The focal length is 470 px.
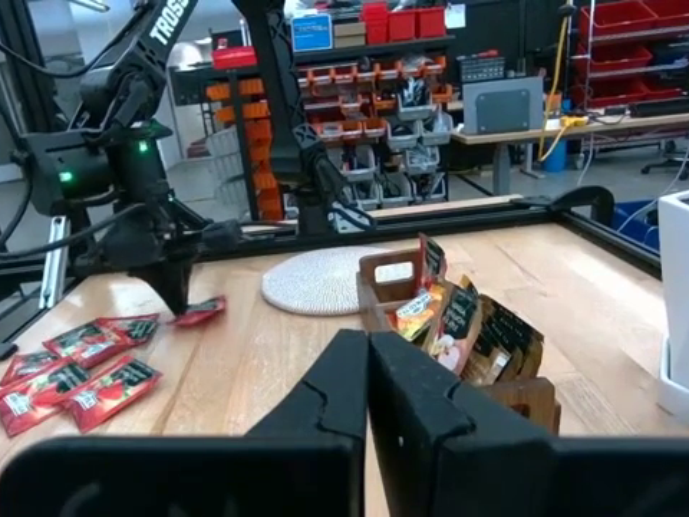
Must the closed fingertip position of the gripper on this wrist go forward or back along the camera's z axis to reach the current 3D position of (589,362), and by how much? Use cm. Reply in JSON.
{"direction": "forward", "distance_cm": 28.6}

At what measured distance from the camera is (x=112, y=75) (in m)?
0.432

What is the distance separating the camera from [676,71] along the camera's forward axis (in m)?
3.214

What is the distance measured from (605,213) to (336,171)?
1.368 feet

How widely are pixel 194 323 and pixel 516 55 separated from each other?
3630 mm

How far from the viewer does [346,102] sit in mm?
2090

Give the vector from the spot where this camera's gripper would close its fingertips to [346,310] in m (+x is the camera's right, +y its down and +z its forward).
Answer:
(-0.003, 0.038, 0.398)

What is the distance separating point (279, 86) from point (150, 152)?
0.730 feet

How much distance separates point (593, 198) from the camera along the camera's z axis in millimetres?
734

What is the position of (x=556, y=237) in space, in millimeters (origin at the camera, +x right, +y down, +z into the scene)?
(299, -30, 679)

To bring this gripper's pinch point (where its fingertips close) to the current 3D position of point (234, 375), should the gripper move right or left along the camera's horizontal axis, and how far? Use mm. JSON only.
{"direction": "left", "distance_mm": 103}

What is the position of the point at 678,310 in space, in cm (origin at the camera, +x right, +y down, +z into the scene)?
(21.5, 3.4, 31.1)

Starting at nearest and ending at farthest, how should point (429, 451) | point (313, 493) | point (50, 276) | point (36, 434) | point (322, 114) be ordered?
point (313, 493)
point (429, 451)
point (36, 434)
point (50, 276)
point (322, 114)

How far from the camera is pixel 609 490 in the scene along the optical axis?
38 mm

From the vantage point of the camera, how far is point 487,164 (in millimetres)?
2523

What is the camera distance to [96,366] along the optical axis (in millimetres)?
443

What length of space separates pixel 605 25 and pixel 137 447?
4325mm

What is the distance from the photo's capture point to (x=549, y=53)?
3362mm

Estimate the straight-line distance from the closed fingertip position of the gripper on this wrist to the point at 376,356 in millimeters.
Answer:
20

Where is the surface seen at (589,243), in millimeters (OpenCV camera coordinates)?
(331, -20, 650)

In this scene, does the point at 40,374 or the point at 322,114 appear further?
the point at 322,114

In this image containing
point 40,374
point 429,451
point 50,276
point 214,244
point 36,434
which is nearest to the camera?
point 429,451

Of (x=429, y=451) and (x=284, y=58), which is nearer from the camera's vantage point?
(x=429, y=451)

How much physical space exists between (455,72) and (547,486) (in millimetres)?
2370

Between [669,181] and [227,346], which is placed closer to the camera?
[227,346]

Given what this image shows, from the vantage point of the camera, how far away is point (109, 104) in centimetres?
43.3

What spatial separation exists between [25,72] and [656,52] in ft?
13.734
